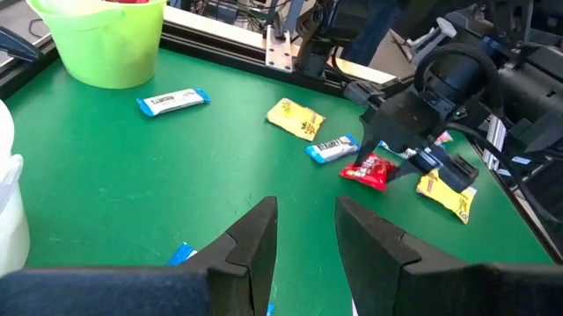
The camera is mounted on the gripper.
Based on this wrist cam shot, is the white bucket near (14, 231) left of where the TCP is now?
[A] No
[B] Yes
[B] Yes
Is the gripper more to the left than the red candy packet near (368, 174) is?
[A] Yes
[B] No
[A] Yes
Please tell me if, in the camera image, the end effector must shift up or down to be aimed at the white bucket.
[A] down
[B] up
[A] down
The white bucket — depth?
[A] 9.2 centimeters
[B] 18.5 centimeters
[C] 6.5 centimeters
[D] 13.1 centimeters
[B] 18.5 centimeters
